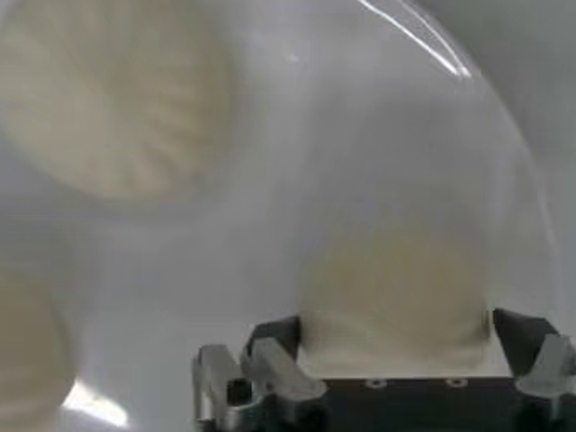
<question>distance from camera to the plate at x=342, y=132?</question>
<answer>Looking through the camera, the plate at x=342, y=132 is about 22.9cm away.</answer>
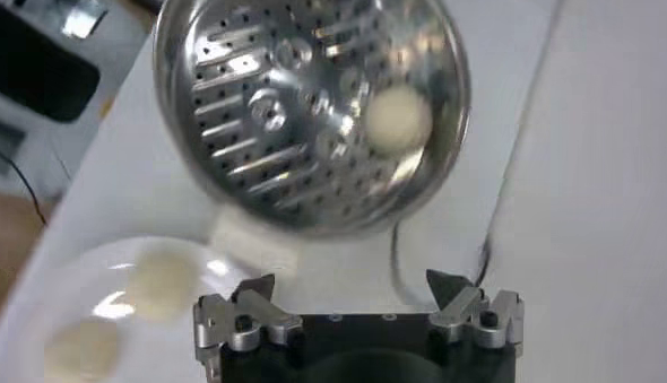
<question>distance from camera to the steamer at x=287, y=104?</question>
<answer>Looking through the camera, the steamer at x=287, y=104 is about 39.8cm away.</answer>
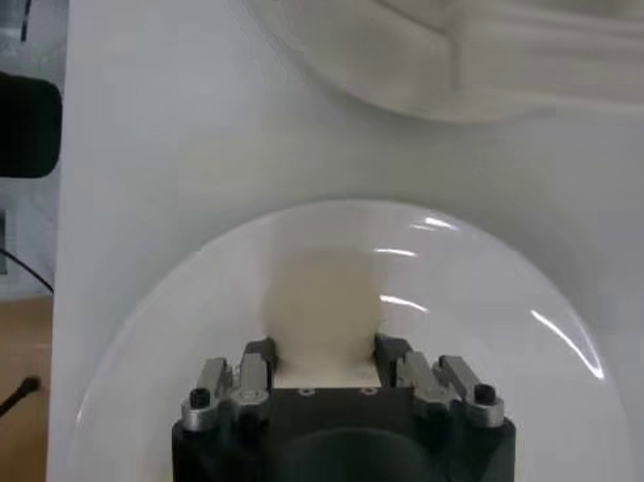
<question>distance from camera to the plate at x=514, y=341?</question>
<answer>Looking through the camera, the plate at x=514, y=341 is about 25.6cm away.</answer>
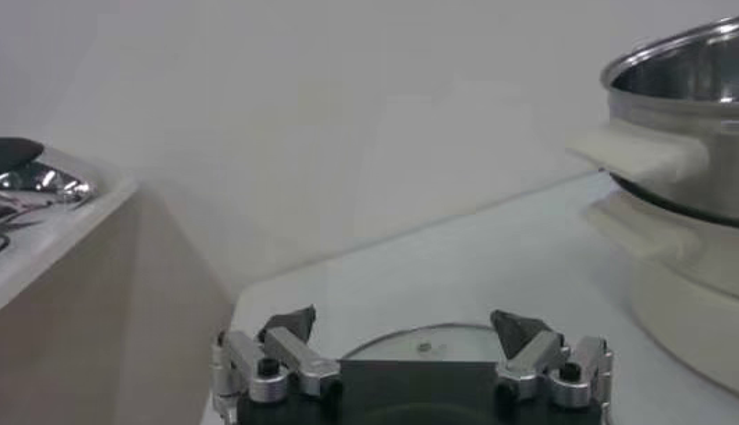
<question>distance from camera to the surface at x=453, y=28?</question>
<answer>Looking through the camera, the surface at x=453, y=28 is about 58.4cm away.</answer>
